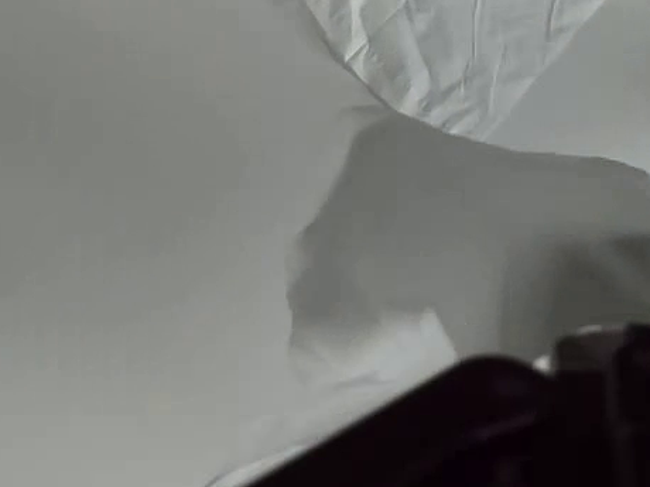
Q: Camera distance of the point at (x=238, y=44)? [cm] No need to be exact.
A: 68
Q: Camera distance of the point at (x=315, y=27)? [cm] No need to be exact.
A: 69
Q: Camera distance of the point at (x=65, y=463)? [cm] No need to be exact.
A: 63
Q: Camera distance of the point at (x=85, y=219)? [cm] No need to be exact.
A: 65
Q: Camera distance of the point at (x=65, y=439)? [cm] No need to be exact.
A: 64
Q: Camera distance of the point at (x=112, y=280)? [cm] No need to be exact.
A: 65
